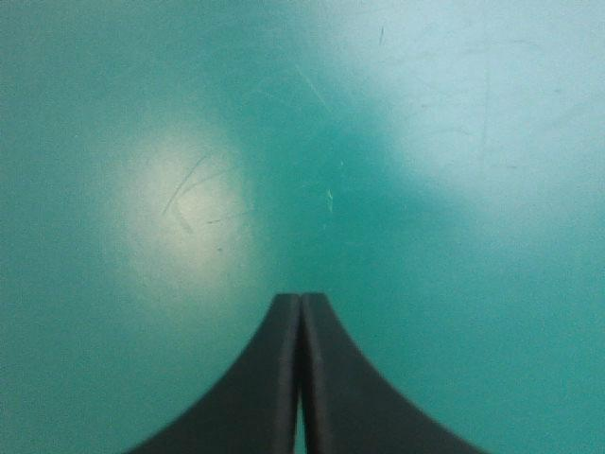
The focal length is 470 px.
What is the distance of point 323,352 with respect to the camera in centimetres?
8.7

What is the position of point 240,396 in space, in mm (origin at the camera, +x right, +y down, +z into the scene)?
(-9, 30, 73)

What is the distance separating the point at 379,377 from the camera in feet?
0.259

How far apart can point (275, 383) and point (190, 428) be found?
17 mm

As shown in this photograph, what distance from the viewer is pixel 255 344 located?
90mm

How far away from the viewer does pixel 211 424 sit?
2.55 inches

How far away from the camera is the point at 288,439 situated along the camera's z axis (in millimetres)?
62

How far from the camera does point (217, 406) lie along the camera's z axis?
0.229ft

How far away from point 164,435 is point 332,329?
42 mm

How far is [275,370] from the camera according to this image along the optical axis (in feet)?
0.265

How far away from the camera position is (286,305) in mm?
107

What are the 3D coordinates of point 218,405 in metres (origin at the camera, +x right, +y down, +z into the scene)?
(-0.012, 0.030, 0.070)

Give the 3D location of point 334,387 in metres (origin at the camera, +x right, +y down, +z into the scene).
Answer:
(0.006, 0.029, 0.075)

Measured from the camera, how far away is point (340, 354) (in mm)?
86
